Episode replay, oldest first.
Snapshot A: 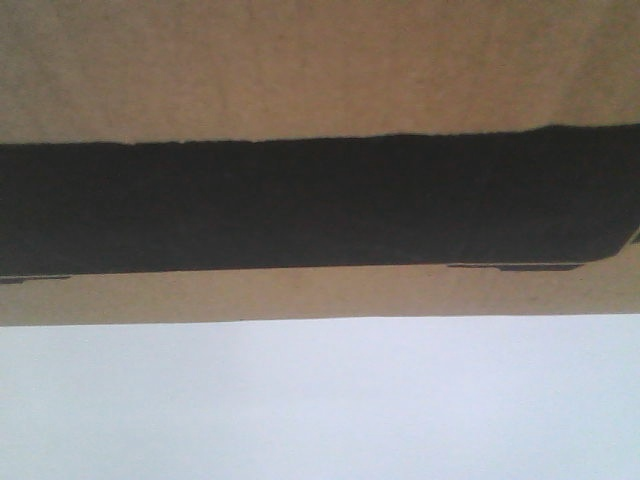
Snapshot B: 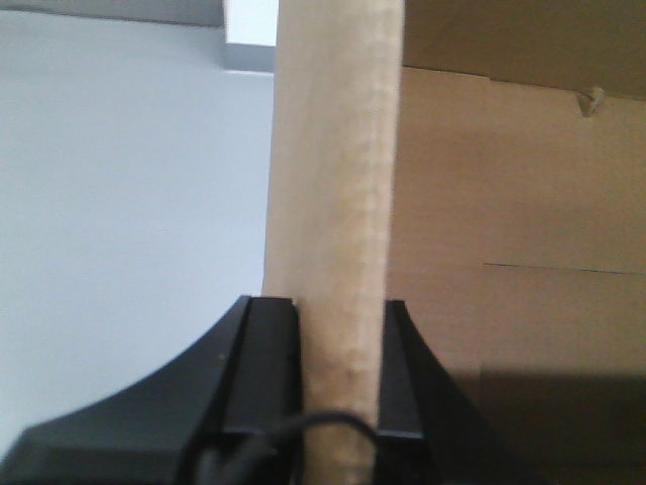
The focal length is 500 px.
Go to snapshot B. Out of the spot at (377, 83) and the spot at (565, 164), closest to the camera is the spot at (377, 83).
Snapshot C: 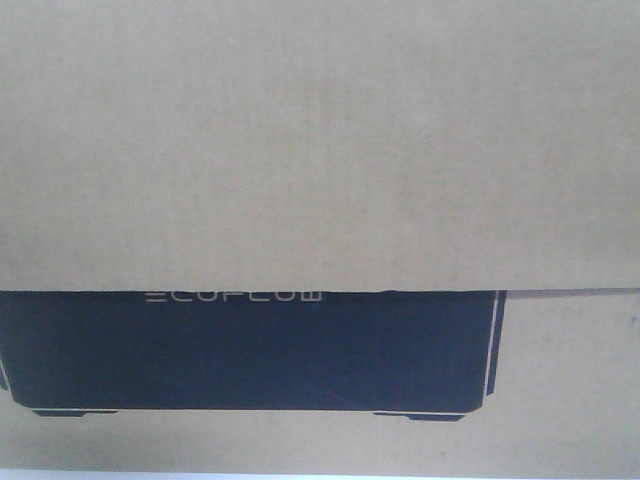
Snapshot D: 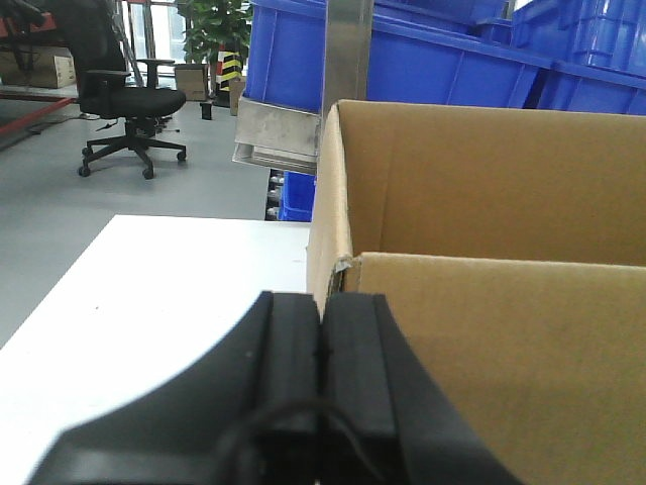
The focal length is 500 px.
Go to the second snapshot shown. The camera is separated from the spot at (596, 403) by 386 mm.
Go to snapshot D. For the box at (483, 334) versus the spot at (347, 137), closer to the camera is the box at (483, 334).
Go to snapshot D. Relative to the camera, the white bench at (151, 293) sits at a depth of 624 mm.
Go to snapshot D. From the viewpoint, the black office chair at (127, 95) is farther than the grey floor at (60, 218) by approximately 473 mm.
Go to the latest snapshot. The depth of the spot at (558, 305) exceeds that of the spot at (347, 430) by 111 mm.
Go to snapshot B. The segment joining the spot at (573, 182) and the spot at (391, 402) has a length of 423 mm.
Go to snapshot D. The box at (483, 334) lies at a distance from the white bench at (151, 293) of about 516 mm.
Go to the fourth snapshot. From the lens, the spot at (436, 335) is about 186 mm away.
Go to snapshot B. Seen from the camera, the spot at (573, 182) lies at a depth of 435 mm.
